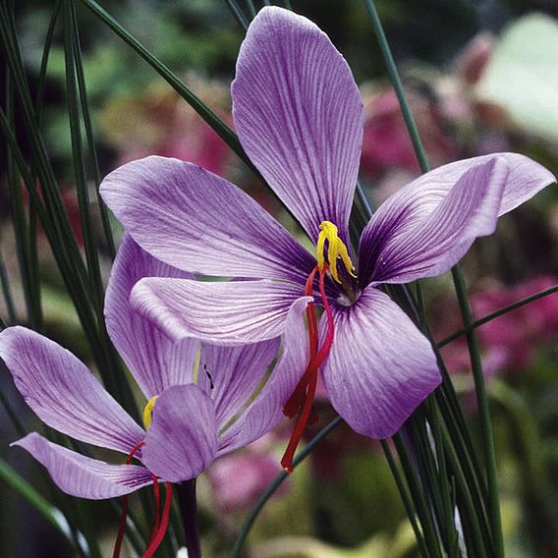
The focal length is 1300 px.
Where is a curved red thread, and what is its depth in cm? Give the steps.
Location: (308, 375)
Edge pixels: (289, 472), (326, 265)
Span in pixels = √((326 - 289)² + (472 - 265)²) = 210 px
Actual span ≈ 2.9 cm
Depth = focal length · actual span / span in pixels = 1300 · 2.9 / 210 = 18.0 cm
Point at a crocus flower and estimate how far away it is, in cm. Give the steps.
Location: (318, 192)
Edge pixels: (232, 85), (436, 384)
Span in pixels = √((436 - 232)² + (384 - 85)²) = 362 px
Actual span ≈ 5.3 cm
Depth = focal length · actual span / span in pixels = 1300 · 5.3 / 362 = 19.0 cm
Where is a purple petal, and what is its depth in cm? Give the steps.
Location: (299, 116)
Edge pixels: (271, 8), (342, 234)
Span in pixels = √((342 - 271)² + (234 - 8)²) = 237 px
Actual span ≈ 3.5 cm
Depth = focal length · actual span / span in pixels = 1300 · 3.5 / 237 = 19.2 cm
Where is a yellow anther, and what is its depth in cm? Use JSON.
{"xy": [332, 250], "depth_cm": 19.2}
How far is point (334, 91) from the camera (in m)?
0.19
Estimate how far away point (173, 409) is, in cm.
16.9
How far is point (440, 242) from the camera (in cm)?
17.6
